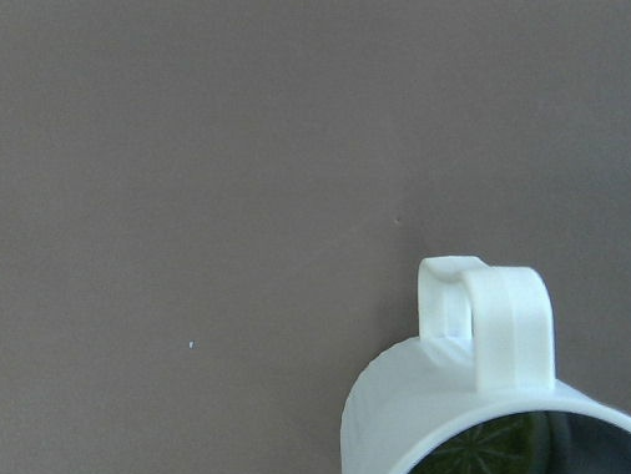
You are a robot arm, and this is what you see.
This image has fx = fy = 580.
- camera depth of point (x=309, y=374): 22.0 centimeters
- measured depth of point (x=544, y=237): 22.0 centimeters
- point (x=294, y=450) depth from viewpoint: 22.0 centimeters
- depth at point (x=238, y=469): 22.0 centimeters
